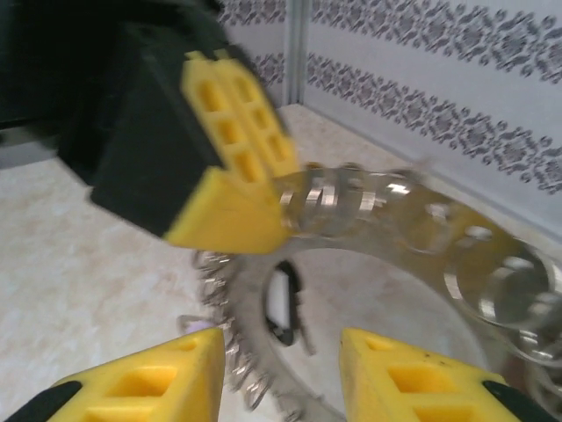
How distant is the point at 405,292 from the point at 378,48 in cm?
47.2

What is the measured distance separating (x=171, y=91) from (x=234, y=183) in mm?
29

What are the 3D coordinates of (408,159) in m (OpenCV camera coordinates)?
(0.234, -0.101, 0.633)

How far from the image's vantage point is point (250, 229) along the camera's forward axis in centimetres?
11.0

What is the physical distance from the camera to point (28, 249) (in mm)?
410

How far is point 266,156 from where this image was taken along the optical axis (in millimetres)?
118

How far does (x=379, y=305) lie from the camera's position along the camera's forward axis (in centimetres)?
35.9

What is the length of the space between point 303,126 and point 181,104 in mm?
650

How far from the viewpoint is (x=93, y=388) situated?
62 mm

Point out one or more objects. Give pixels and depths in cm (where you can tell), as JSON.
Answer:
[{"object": "black carabiner", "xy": [281, 303], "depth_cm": 13.7}, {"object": "keyring", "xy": [386, 198]}]

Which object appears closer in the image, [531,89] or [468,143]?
[531,89]

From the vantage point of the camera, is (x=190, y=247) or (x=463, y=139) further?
(x=463, y=139)

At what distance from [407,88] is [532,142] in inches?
8.83

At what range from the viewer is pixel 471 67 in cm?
50.8

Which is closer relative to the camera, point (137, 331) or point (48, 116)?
point (48, 116)

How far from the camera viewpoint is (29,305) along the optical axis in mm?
347

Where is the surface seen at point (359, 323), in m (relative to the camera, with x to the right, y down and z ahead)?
(0.077, 0.107, 0.341)

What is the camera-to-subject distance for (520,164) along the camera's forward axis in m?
0.493
